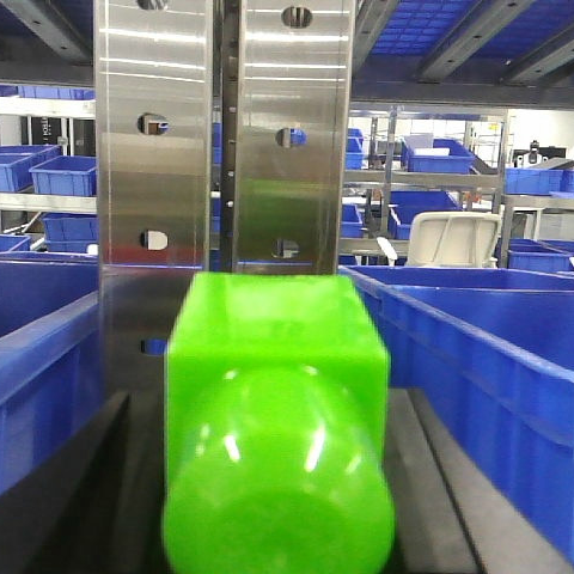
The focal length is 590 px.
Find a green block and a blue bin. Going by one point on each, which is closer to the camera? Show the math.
Green block: at (274, 347), depth ≈ 8.7 cm
Blue bin: at (511, 372), depth ≈ 29.7 cm
Comparison: 8.7 < 29.7
Closer: green block
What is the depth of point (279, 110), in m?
0.248
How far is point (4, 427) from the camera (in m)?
0.222
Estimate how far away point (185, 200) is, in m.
0.255
